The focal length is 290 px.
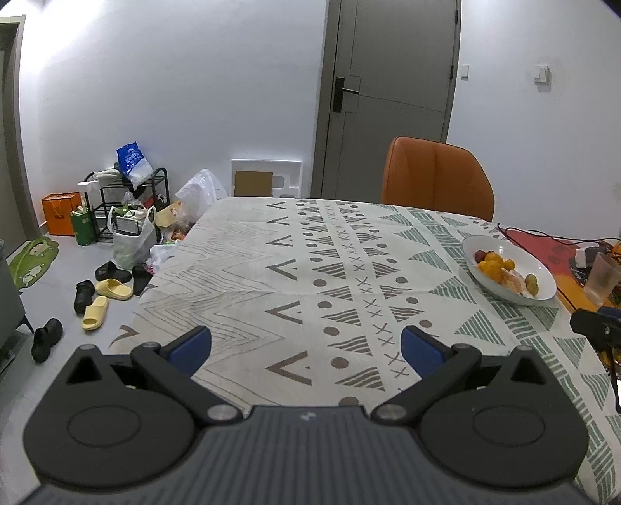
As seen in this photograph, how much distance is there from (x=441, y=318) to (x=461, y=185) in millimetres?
771

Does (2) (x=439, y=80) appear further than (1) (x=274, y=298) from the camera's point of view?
Yes

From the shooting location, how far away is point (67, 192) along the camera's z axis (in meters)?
1.714

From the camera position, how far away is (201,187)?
1620mm

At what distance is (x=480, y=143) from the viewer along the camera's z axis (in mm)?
1343

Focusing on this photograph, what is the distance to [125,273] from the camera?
1485 millimetres

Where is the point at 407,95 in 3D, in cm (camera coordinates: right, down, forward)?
(64.3, -105.3, 156.4)

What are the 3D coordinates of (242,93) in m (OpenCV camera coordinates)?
(-0.401, -1.020, 1.539)

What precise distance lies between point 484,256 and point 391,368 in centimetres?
33.6

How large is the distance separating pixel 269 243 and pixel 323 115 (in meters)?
1.457

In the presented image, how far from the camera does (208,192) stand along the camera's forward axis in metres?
1.632

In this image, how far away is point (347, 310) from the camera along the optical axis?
358mm

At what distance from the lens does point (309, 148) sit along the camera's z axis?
174.8cm

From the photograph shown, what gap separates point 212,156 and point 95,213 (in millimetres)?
1035

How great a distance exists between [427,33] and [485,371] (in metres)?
2.082

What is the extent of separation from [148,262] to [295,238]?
1.449 m

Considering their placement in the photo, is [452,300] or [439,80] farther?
[439,80]

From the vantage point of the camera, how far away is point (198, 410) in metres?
0.058

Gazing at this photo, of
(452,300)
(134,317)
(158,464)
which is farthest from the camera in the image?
(452,300)

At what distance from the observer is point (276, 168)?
1785mm

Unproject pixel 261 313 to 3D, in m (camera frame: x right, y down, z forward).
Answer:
(-0.055, 0.064, 0.337)

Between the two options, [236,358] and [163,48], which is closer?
[236,358]

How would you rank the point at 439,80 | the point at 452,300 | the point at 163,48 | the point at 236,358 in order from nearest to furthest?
the point at 236,358 < the point at 452,300 < the point at 163,48 < the point at 439,80
